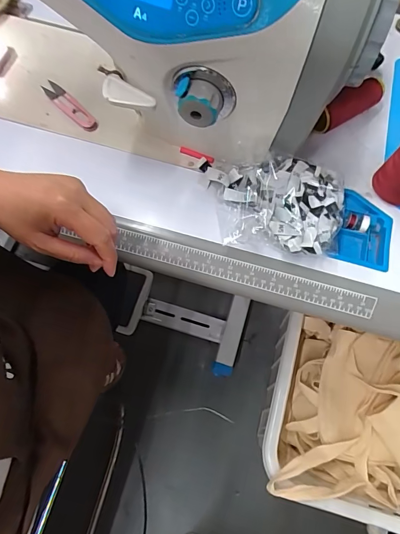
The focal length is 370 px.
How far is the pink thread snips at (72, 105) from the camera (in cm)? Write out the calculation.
Edges: (42, 85), (93, 131)
Physical span ≈ 9.0 cm
Apparent span = √((93 − 42)² + (131 − 85)²) = 69 px
Depth = focal length × physical span ÷ apparent span = 370 × 9.0 ÷ 69 = 48.3 cm
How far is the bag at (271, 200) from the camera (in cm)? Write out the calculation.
Edges: (218, 208), (343, 207)
Physical span ≈ 14.5 cm
Apparent span = √((343 − 218)² + (208 − 207)²) = 125 px
Depth = focal length × physical span ÷ apparent span = 370 × 14.5 ÷ 125 = 42.9 cm
